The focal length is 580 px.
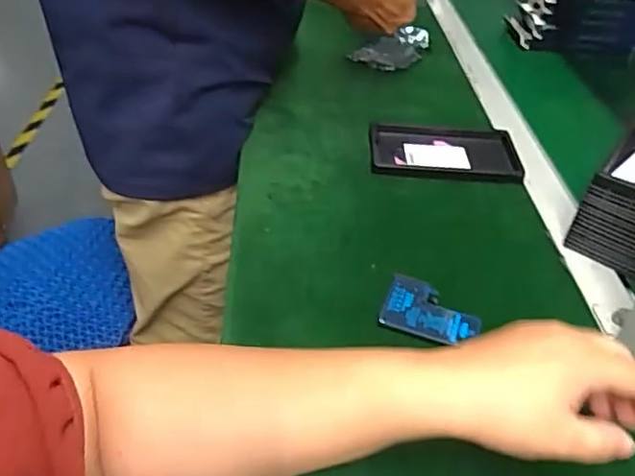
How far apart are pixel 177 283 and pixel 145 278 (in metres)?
0.042

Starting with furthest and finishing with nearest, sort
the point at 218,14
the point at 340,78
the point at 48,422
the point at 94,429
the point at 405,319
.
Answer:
the point at 340,78, the point at 218,14, the point at 405,319, the point at 94,429, the point at 48,422

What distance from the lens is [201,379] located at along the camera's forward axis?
325mm

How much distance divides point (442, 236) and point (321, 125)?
8.59 inches

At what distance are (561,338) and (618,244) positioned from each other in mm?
236

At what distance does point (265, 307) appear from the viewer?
1.499 feet

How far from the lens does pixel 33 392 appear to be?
0.953 feet

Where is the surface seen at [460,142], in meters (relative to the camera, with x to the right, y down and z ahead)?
(0.165, -0.110, 0.673)

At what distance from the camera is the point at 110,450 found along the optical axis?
31.4 cm

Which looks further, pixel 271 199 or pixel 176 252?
pixel 176 252

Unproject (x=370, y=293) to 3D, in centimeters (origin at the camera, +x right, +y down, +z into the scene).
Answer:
(4.3, 4.5, 47.6)

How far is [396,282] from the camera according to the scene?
1.583 ft

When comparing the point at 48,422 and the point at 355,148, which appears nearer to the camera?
the point at 48,422

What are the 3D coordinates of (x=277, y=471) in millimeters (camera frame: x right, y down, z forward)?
(-22, 129, 320)

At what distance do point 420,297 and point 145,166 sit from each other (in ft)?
1.087

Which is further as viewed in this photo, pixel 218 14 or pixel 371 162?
pixel 371 162

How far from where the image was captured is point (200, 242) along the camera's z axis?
0.703 meters

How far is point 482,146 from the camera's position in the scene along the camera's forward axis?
672 mm

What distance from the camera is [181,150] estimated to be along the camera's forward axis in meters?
0.623

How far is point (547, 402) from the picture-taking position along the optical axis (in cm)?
29.5

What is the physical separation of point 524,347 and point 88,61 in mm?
506

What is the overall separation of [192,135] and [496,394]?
0.435 m

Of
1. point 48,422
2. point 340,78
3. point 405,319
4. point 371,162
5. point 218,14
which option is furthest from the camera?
point 340,78
